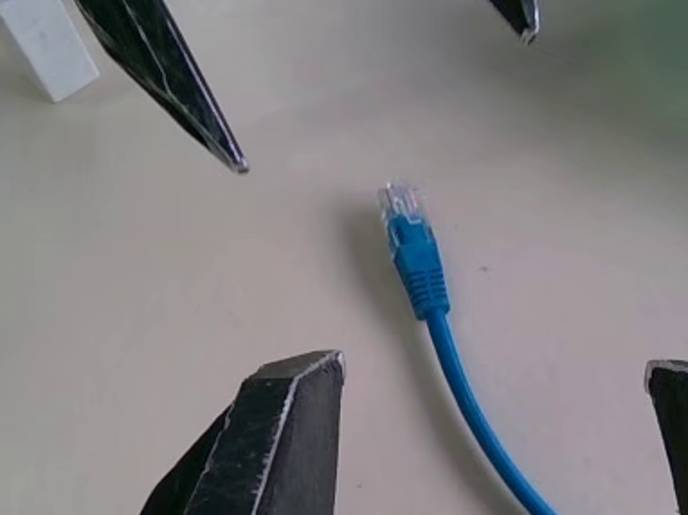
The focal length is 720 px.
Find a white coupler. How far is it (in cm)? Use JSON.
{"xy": [31, 20], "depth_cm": 21.3}
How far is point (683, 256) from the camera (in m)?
0.205
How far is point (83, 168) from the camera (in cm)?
21.9
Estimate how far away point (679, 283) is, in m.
0.201
